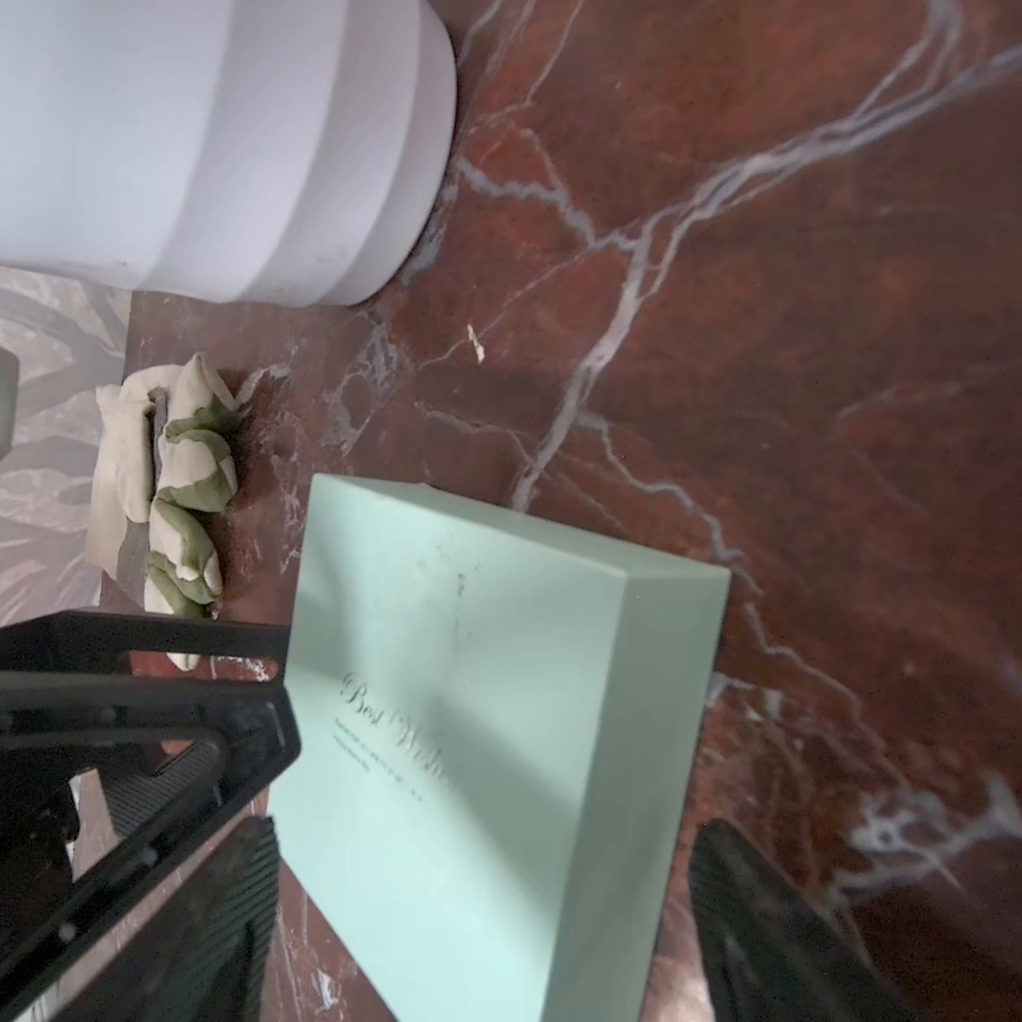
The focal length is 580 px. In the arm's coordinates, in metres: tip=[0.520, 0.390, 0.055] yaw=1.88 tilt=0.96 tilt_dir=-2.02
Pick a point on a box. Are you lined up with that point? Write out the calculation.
Box: at (473, 619)
Where the gripper would land, going straight down: (485, 840)
Gap right in the picture ≈ -0.003 m
Gap up in the picture ≈ 0.034 m
Picture right, in the arm's axes = (cos(yaw), sin(yaw)) = (cos(1.88), sin(1.88)) = (-0.304, 0.953)
Picture up, in the arm's axes = (-sin(yaw), cos(yaw)) = (-0.953, -0.304)
Move = gap right × picture right + gap up × picture up = -0.003 × (-0.304, 0.953) + 0.034 × (-0.953, -0.304) = (-0.031, -0.013) m
New position = tip + move = (0.520, 0.390) + (-0.031, -0.013) = (0.489, 0.377) m
Distance to move = √((-0.031)² + (-0.013)²) = 0.034 m
Lined up (within 0.02 m)? 0.034 ≥ 0.02, so no
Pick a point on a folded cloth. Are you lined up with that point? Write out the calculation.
Folded cloth: at (175, 496)
Where the gripper would land, going straight down: (485, 840)
Gap right in the picture ≈ -0.250 m
Gap up in the picture ≈ 0.085 m
Picture right, in the arm's axes = (cos(yaw), sin(yaw)) = (cos(1.88), sin(1.88)) = (-0.304, 0.953)
Picture up, in the arm's axes = (-sin(yaw), cos(yaw)) = (-0.953, -0.304)
Move = gap right × picture right + gap up × picture up = -0.250 × (-0.304, 0.953) + 0.085 × (-0.953, -0.304) = (-0.005, -0.264) m
New position = tip + move = (0.520, 0.390) + (-0.005, -0.264) = (0.515, 0.126) m
Distance to move = √((-0.005)² + (-0.264)²) = 0.264 m
Lined up (within 0.02 m)? 0.264 ≥ 0.02, so no
